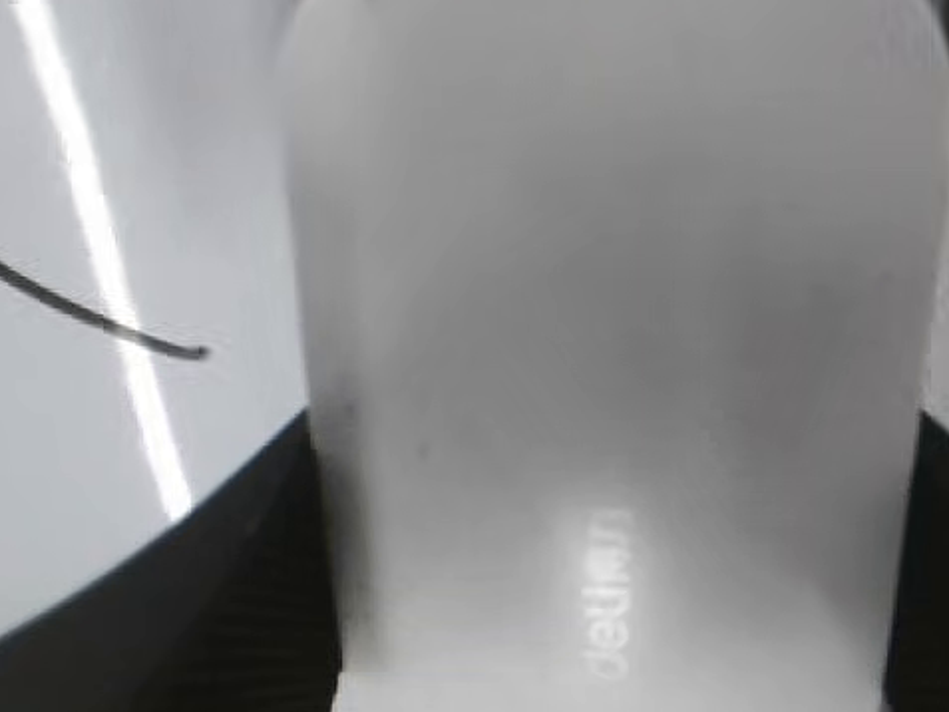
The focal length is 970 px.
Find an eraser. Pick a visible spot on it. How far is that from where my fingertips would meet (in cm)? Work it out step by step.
Where the fingertips would meet: at (607, 458), depth ≈ 12.1 cm
Eraser: at (613, 172), depth ≈ 9.1 cm
Forward = object depth - fingertip depth = 9.1 - 12.1 = -3.0 cm
Right of the fingertips ≈ 0.1 cm
Down from the fingertips ≈ -3.3 cm
Total distance = sqrt(forward^2 + right^2 + down^2) = sqrt((-3.0)^2 + 0.1^2 + (-3.3)^2) = 4.5 cm
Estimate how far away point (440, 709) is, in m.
0.111
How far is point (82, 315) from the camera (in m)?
0.151
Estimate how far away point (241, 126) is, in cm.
13.7
